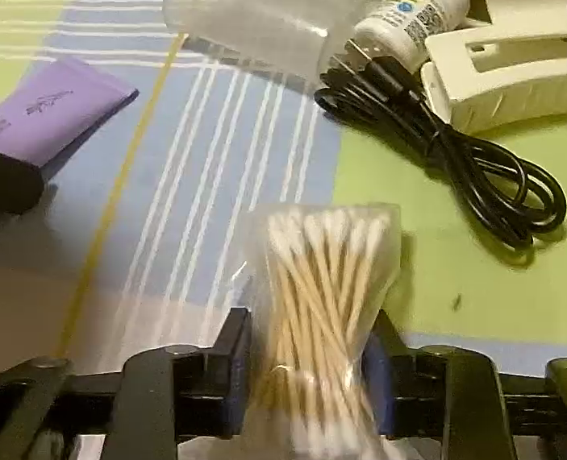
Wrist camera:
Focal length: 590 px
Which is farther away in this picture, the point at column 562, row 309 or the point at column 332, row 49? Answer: The point at column 332, row 49.
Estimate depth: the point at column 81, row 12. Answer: 26 centimetres.
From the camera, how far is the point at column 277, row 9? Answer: 21 centimetres.
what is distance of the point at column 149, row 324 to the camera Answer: 18 centimetres.
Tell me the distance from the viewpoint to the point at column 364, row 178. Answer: 20 centimetres.
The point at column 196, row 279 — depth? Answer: 19 centimetres.
